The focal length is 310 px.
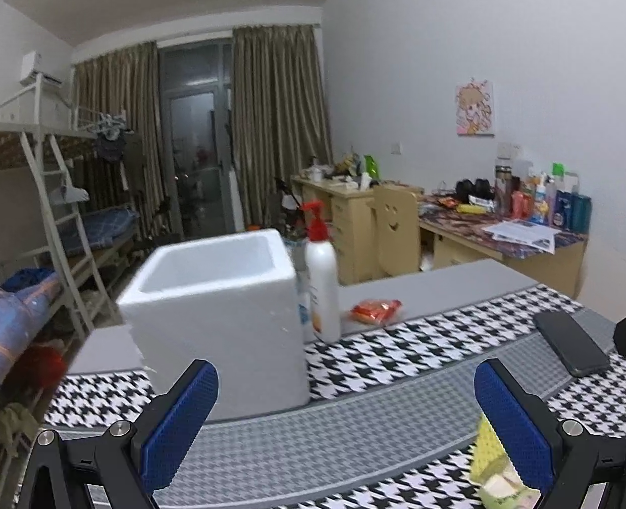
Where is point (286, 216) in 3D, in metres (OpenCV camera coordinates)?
(-0.285, -0.403, 3.303)

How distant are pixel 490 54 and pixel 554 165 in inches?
26.84

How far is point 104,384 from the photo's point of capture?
358 mm

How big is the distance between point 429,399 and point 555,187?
1.146m

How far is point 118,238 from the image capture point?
2709 millimetres

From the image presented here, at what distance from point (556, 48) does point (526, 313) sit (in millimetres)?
1209

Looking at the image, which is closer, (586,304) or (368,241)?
(586,304)

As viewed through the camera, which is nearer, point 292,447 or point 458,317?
point 292,447

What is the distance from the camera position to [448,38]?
1.396 m

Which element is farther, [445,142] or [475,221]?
[445,142]

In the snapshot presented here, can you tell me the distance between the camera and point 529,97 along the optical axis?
1013 mm

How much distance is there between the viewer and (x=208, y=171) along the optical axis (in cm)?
371.3

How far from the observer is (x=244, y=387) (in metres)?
0.296

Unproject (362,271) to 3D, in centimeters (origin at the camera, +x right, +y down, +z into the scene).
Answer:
(32.9, 11.0, 204.3)

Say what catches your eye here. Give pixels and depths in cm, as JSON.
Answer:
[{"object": "white foam box", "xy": [222, 317], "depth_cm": 26.8}, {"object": "dark phone", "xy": [569, 343], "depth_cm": 32.0}]

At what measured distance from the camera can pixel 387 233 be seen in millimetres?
1377

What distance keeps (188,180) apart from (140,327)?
385.1cm

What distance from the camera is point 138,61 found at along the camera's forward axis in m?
2.857
